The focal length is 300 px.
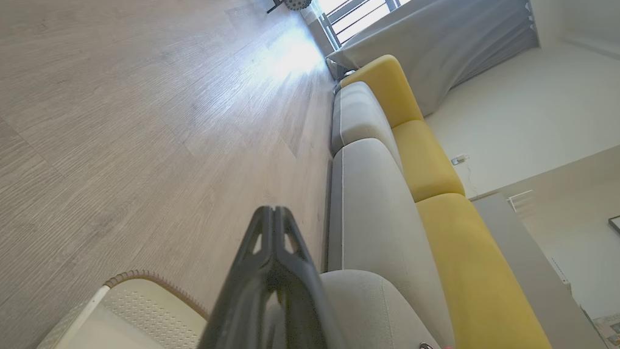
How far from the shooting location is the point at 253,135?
1152mm

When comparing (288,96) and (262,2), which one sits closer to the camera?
(288,96)

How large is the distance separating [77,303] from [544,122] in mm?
3159

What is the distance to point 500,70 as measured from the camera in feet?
11.543

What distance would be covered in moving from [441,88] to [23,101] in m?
3.685

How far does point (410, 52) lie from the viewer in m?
3.267

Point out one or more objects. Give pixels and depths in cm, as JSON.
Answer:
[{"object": "basket", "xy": [137, 310], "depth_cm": 39.5}]

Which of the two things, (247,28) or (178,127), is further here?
(247,28)

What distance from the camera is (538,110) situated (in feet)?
8.824

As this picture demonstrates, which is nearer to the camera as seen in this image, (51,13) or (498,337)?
(51,13)

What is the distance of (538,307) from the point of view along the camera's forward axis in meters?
1.506

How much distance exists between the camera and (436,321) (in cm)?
104.8

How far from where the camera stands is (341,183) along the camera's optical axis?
61.66 inches

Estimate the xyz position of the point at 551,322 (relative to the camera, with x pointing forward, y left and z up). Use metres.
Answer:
(1.427, -1.119, -0.688)

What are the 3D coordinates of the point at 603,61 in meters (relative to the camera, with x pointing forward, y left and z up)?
(2.803, -2.646, 1.022)

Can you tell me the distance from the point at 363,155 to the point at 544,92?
2.266 metres

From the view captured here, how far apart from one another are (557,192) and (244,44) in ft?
7.644

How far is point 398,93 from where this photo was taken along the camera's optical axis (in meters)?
2.886
